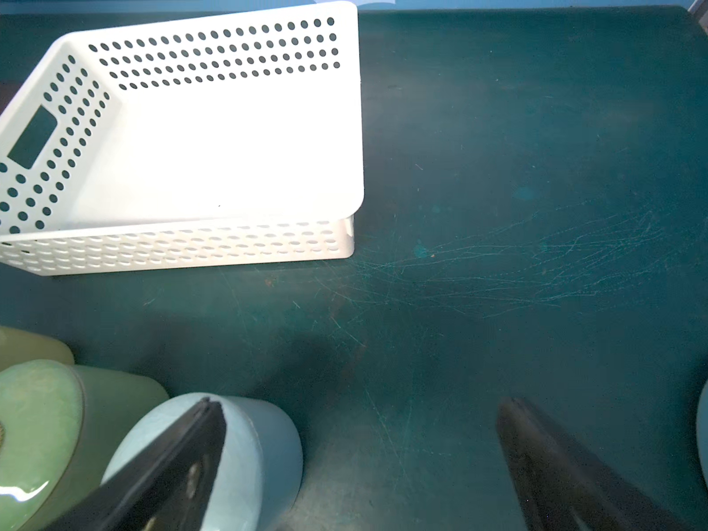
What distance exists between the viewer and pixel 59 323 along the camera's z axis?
0.280m

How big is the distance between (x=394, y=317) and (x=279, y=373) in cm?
10.6

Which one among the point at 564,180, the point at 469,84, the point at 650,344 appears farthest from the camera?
the point at 469,84

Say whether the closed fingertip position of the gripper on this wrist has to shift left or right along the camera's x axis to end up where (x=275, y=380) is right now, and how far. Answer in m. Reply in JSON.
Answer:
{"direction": "left", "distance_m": 0.065}

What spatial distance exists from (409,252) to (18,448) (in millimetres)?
276

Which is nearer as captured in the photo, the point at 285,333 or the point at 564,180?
the point at 285,333

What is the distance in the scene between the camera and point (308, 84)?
374 millimetres

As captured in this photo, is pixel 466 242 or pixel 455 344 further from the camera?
pixel 466 242

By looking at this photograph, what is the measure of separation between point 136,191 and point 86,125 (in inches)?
3.94

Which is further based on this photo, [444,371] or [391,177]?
[391,177]

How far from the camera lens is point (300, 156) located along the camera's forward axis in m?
0.341

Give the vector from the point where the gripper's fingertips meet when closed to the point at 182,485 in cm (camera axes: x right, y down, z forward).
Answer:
(-4.6, 0.6, -1.7)

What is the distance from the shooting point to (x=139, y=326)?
0.274m

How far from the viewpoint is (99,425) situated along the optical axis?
0.177 metres

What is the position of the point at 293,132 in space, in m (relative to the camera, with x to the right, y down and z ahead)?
(-0.074, -0.152, 0.357)

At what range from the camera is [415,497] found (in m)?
0.211

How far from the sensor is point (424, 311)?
26.2cm

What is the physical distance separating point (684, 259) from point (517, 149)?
0.569ft

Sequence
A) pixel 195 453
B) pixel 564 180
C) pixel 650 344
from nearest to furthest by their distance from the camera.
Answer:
pixel 195 453, pixel 650 344, pixel 564 180

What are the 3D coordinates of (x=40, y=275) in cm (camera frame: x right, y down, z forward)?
(-32.0, 1.0, 30.3)

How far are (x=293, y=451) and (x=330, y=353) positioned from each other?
7.2 cm

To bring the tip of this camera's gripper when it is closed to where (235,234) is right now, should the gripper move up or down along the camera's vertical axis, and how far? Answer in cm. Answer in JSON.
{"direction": "up", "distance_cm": 7.0}

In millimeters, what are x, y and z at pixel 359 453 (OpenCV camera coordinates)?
(4, 128, 223)

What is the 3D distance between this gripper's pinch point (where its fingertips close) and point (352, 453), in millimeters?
150

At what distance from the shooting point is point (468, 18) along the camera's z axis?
0.428 metres

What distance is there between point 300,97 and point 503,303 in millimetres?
332

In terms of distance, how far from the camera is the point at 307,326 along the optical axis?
0.263 m
